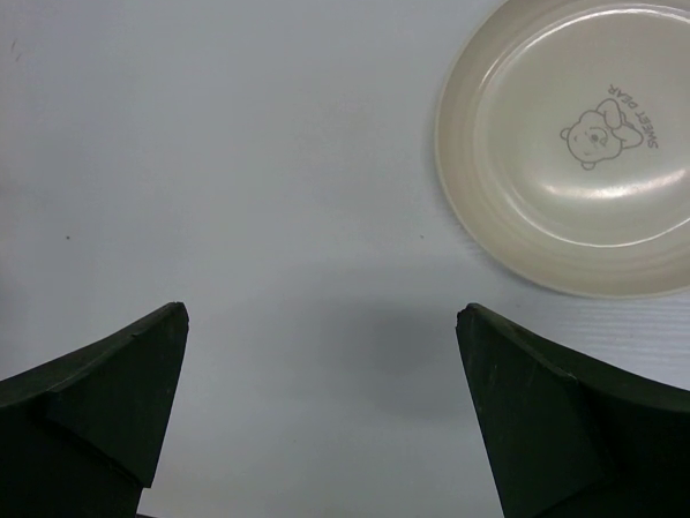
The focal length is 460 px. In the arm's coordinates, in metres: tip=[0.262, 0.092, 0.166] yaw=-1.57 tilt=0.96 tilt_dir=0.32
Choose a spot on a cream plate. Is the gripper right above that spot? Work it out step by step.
Cream plate: pixel (563, 126)
Spot straight below the gripper: (431, 286)
Gap right in the picture ≈ 0.085 m
Gap up in the picture ≈ 0.100 m
Picture right, in the arm's axes = (cos(yaw), sin(yaw)) = (cos(-1.57), sin(-1.57)) = (0.001, -1.000)
Picture up, in the arm's axes = (-sin(yaw), cos(yaw)) = (1.000, 0.001)
Move = gap right × picture right + gap up × picture up = 0.085 × (0.001, -1.000) + 0.100 × (1.000, 0.001) = (0.100, -0.085) m
New position = tip + move = (0.262, 0.092) + (0.100, -0.085) = (0.362, 0.007) m
Distance to move = √(0.100² + (-0.085)²) = 0.131 m
Lined up (within 0.02 m)? 0.131 ≥ 0.02, so no
